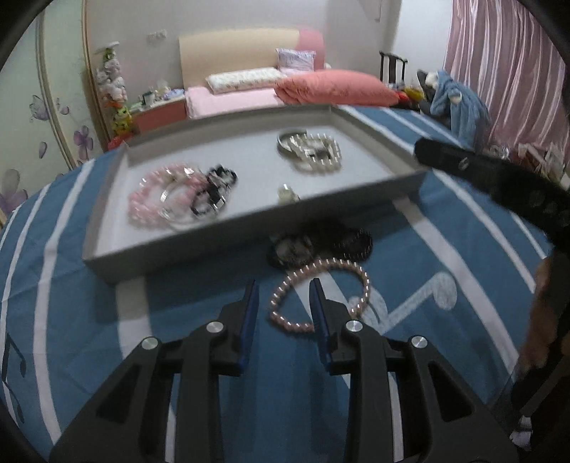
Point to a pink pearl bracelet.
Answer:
(365,285)

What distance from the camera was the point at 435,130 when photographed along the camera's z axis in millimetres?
403

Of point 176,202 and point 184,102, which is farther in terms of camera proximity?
point 184,102

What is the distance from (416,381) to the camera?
46mm

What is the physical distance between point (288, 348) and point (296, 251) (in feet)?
0.22

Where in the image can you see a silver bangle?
[314, 151]

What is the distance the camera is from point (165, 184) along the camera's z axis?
20.4cm

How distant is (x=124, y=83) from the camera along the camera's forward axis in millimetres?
1211

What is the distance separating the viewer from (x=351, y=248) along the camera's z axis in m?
0.16

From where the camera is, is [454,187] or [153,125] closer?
[454,187]

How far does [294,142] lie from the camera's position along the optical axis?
0.804ft

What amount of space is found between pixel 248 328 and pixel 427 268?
15.2cm

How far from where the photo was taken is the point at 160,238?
0.12 m

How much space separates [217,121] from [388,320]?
300 mm

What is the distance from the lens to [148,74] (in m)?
1.28

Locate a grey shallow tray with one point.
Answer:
(249,235)

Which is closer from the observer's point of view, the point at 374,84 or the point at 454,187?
the point at 454,187

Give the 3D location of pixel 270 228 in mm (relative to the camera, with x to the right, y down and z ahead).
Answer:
(-10, -3, 155)

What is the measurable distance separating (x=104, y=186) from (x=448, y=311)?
1.072ft

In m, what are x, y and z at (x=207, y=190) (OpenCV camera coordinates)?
(-0.070, -0.038, 0.188)
